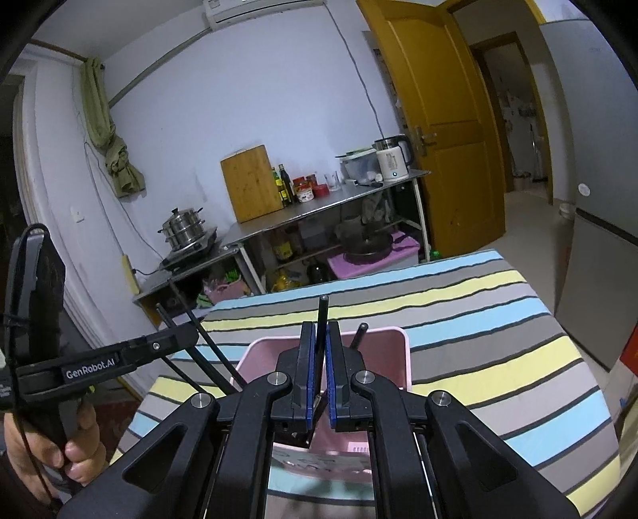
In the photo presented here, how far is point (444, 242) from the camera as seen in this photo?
59.86 inches

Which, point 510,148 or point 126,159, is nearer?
point 126,159

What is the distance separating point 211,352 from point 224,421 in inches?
17.72

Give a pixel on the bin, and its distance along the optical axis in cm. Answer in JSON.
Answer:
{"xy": [383, 339], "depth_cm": 19.2}

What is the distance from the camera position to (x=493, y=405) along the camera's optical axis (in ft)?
0.620

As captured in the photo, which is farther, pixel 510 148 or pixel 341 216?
pixel 510 148

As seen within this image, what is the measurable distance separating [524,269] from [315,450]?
179.5cm

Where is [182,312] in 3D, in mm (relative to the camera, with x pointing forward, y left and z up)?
(1304, 809, -267)

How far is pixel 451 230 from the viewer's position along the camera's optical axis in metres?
1.499

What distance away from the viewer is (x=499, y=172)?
1.415 metres

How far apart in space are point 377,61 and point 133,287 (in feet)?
7.214

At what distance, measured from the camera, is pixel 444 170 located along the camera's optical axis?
4.350 feet

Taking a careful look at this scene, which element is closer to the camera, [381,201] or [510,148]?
[381,201]

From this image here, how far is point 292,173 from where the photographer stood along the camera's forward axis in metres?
1.517

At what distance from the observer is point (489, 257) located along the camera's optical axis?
0.440 m

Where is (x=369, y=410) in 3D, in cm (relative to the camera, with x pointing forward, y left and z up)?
(6.5, -1.6, -4.3)

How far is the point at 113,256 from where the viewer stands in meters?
1.052

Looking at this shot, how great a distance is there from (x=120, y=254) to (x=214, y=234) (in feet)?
2.061

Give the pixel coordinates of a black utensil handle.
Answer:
(322, 315)
